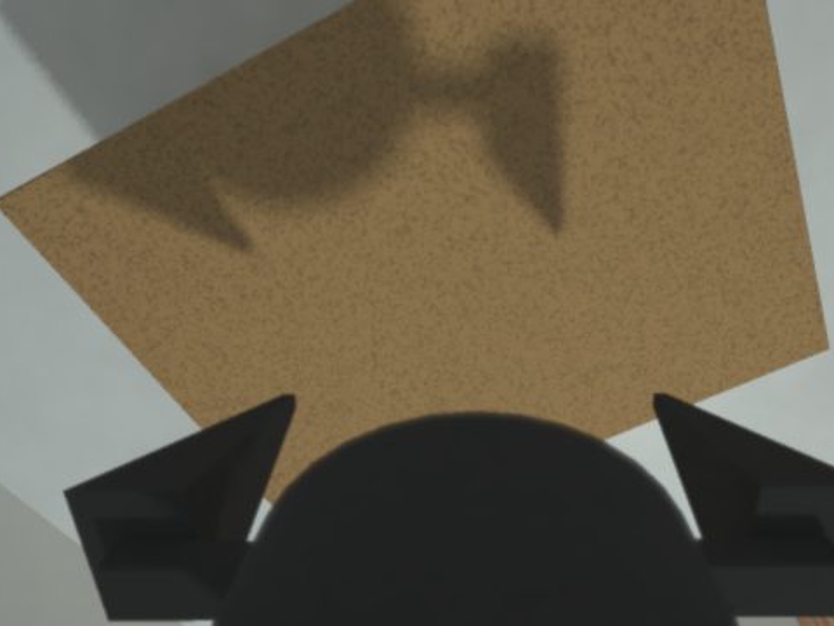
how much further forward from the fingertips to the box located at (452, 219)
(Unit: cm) 4.2 cm.
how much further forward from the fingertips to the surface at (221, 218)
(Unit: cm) 3.8 cm.
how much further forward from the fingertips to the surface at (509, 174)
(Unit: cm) 4.2 cm.
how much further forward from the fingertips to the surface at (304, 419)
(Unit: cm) 4.5 cm.
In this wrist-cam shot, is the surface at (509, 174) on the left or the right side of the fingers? Right.
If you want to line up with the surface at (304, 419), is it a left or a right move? Left.
